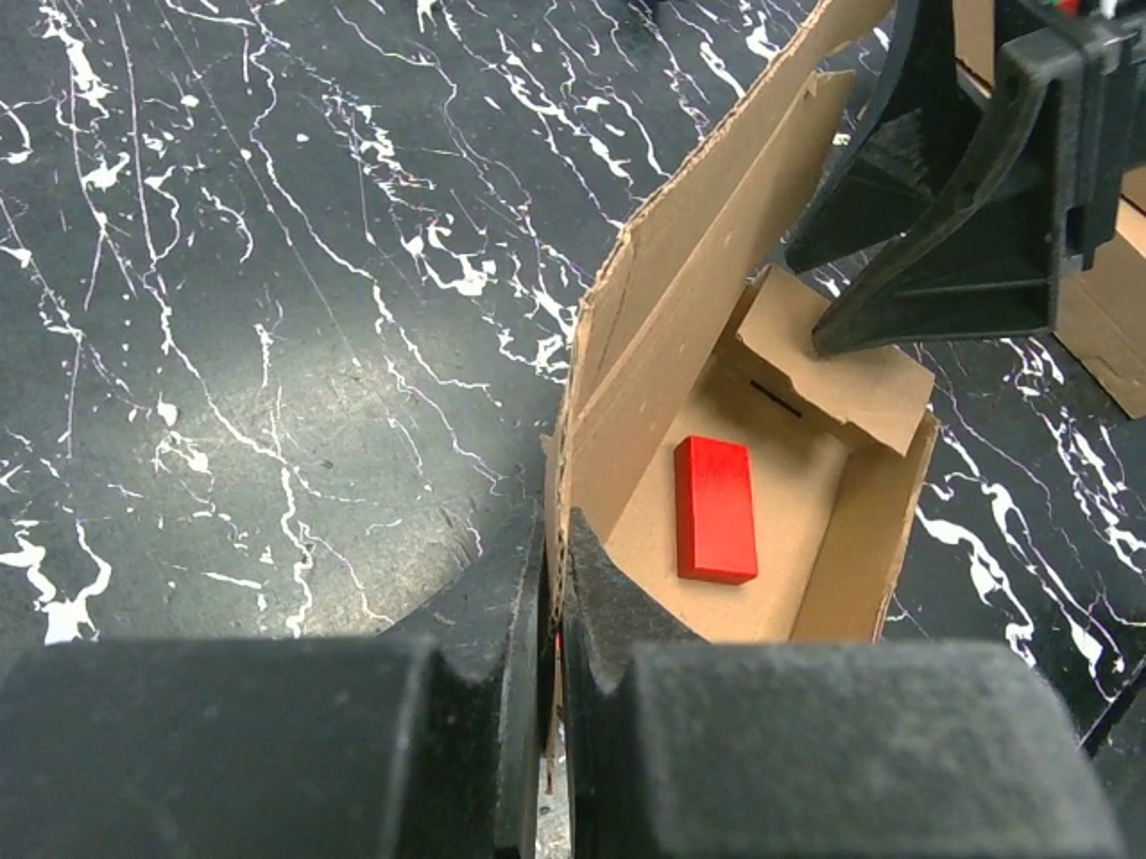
| the red block @ 713,469 grasp width | 1.2 inches |
| length of the red block @ 713,469 | 2.3 inches |
| range to the box @ 853,464 | 12.5 inches |
